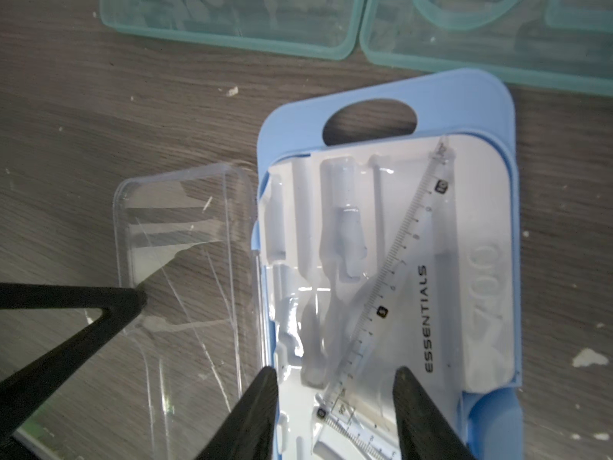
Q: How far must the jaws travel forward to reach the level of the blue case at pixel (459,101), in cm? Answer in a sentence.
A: The fingertips would draw even with the blue case at pixel (459,101) after a forward move of 3.7 cm.
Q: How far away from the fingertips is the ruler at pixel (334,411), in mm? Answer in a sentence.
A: From the fingertips, the distance to the ruler at pixel (334,411) comes to 25 mm.
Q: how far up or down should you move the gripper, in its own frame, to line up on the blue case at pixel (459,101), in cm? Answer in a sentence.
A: In gripper coordinates, the vertical correction needed to align with the blue case at pixel (459,101) is 8.6 cm up.
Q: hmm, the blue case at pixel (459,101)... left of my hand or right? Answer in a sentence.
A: To line up with the blue case at pixel (459,101), the gripper must shift right.
